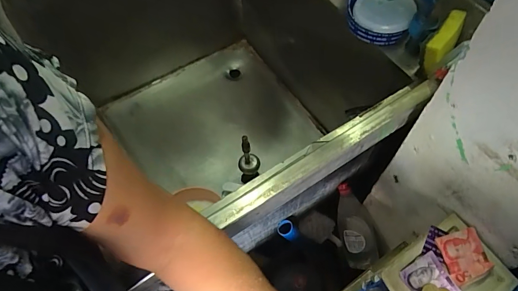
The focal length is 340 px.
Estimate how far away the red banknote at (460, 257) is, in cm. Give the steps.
Edge pixels: (452, 232), (475, 281)
True size ≈ 8.2 cm
Apparent size = √((475 − 452)² + (281 − 232)²) = 54 px
Distance = focal length × true size / apparent size = 340 × 8.2 / 54 = 51.6 cm
